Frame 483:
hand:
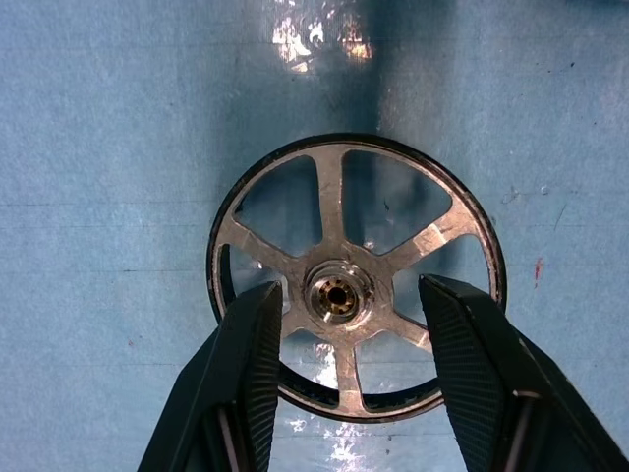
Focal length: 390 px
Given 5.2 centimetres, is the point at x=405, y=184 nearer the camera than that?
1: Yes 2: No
2: No
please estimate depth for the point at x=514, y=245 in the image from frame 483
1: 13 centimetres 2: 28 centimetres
1: 13 centimetres
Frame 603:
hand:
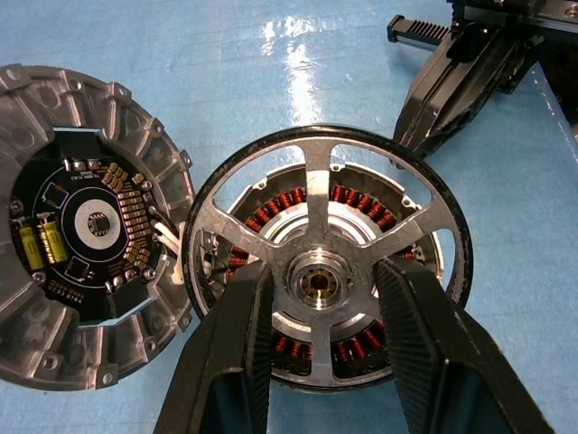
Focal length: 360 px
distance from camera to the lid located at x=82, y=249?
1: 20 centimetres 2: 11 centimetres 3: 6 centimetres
2: 11 centimetres
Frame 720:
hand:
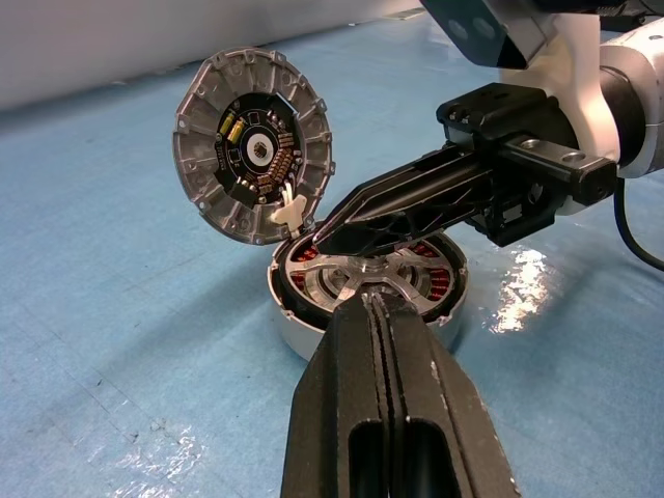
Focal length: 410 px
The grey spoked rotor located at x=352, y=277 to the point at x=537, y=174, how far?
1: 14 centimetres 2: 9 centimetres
2: 9 centimetres
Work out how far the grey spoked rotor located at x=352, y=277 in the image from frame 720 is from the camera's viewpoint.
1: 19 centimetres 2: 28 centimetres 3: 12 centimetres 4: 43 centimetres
1: 19 centimetres
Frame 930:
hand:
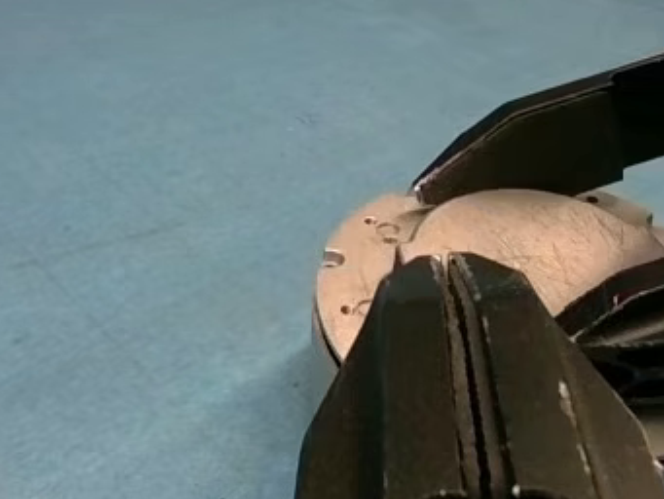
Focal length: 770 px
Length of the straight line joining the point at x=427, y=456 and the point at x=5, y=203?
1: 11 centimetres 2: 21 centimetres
2: 21 centimetres
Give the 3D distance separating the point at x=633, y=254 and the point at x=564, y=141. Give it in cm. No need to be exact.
3 centimetres
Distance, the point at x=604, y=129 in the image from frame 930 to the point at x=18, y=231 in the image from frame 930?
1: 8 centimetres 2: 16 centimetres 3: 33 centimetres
2: 16 centimetres
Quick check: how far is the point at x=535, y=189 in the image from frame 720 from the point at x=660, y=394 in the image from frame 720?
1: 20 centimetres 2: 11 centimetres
2: 11 centimetres
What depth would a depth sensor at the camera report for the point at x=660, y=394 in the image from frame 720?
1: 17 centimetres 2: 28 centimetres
1: 17 centimetres
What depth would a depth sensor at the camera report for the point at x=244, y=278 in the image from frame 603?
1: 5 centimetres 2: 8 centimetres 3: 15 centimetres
2: 8 centimetres
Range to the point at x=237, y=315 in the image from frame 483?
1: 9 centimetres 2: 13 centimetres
1: 9 centimetres
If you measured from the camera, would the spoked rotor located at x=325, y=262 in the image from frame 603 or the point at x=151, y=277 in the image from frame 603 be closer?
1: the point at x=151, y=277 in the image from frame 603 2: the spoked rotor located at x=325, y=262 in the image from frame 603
2: the spoked rotor located at x=325, y=262 in the image from frame 603
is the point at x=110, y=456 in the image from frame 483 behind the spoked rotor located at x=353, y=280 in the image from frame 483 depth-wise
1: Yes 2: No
1: Yes
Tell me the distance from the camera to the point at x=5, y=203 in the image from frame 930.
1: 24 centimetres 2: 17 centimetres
1: 24 centimetres
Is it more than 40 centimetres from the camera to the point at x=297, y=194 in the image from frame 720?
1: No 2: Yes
1: No
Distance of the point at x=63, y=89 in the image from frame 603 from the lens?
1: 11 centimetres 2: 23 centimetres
1: 11 centimetres
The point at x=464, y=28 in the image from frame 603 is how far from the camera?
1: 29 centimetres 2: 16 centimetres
2: 16 centimetres
